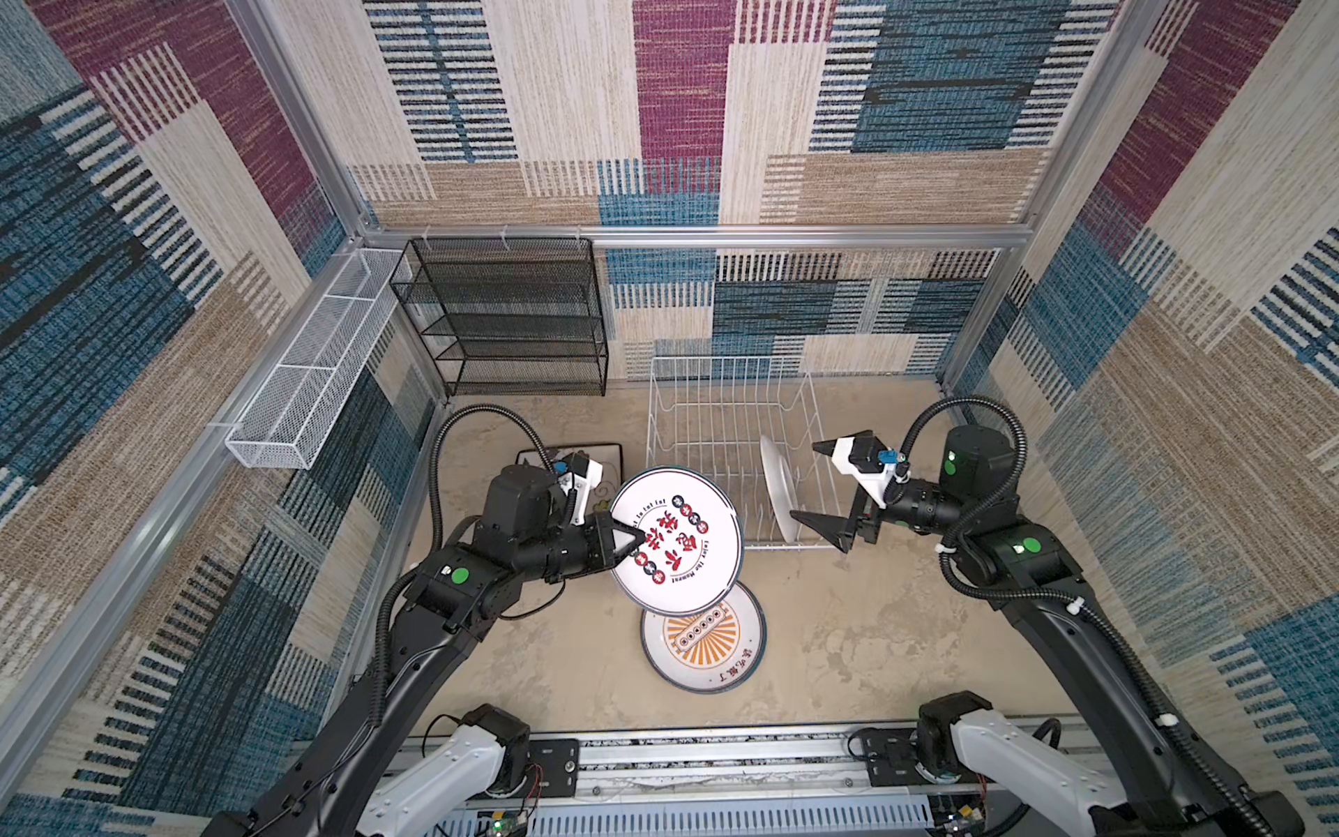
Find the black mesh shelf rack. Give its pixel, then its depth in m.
(498, 317), 1.117 m
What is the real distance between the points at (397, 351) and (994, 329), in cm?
123.4
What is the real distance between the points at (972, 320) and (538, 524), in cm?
100.3
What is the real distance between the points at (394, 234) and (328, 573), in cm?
59.2
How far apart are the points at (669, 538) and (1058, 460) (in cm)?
71.5
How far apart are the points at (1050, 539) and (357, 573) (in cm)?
102.9
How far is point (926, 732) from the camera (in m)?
0.67
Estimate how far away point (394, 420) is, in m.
1.07
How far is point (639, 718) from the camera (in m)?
0.79
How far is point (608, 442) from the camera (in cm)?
109.4
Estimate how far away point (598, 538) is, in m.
0.60
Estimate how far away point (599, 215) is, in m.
0.95
